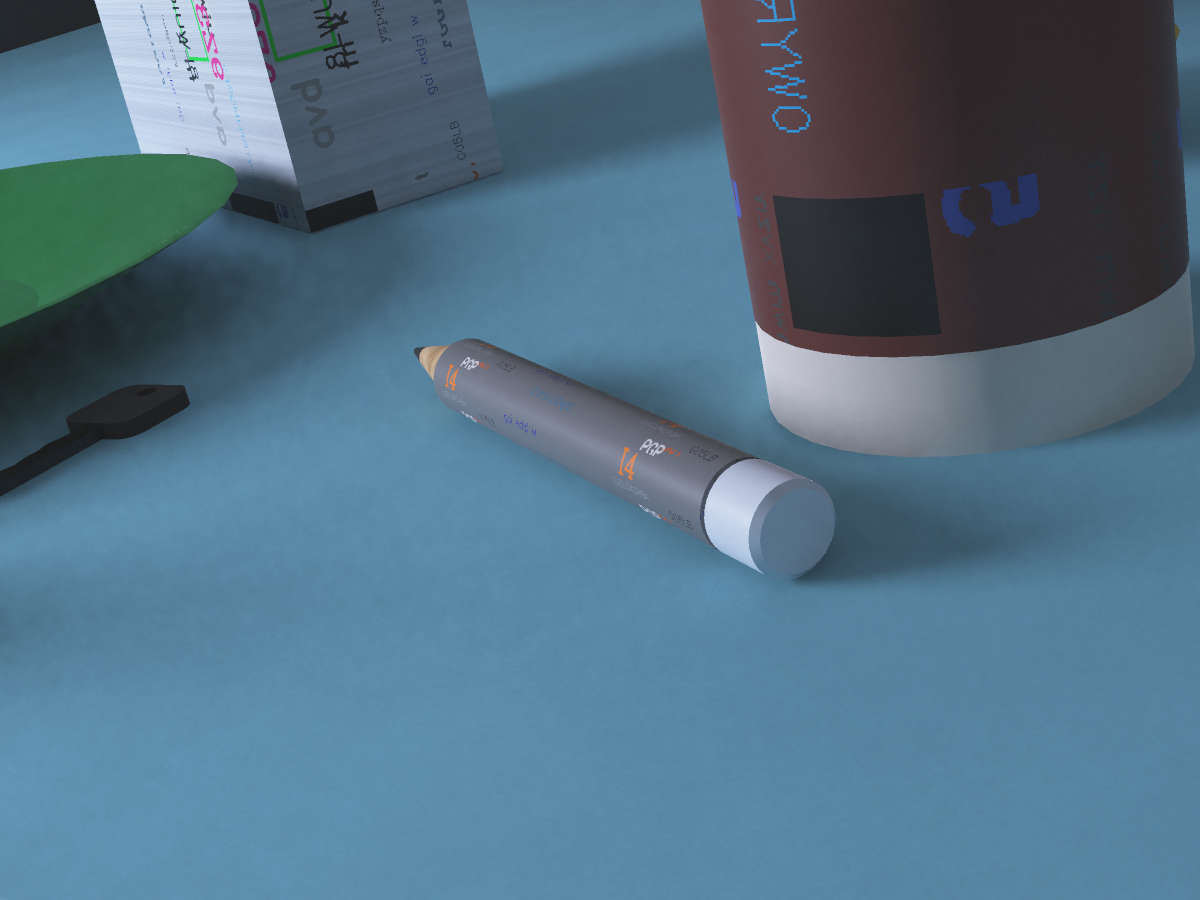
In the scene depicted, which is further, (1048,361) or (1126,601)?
(1048,361)

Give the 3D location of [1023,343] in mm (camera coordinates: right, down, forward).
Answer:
(56, -14, 215)

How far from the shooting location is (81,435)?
301mm

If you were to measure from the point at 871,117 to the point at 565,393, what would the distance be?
62mm

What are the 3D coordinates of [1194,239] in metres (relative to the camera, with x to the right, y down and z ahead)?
(0.106, -0.038, 0.288)

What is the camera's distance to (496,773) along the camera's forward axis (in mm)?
172

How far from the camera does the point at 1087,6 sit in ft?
0.664

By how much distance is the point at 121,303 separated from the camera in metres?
0.406

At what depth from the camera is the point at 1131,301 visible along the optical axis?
0.218 meters

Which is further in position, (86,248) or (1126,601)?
(86,248)

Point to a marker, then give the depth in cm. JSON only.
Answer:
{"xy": [641, 457], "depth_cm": 21.6}

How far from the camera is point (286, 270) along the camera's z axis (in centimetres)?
40.4

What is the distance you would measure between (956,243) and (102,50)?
102.3 centimetres

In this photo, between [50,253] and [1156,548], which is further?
[50,253]

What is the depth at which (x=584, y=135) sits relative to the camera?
490mm

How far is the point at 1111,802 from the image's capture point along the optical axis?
147 millimetres

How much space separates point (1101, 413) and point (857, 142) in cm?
5.1

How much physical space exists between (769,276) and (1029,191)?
40 millimetres
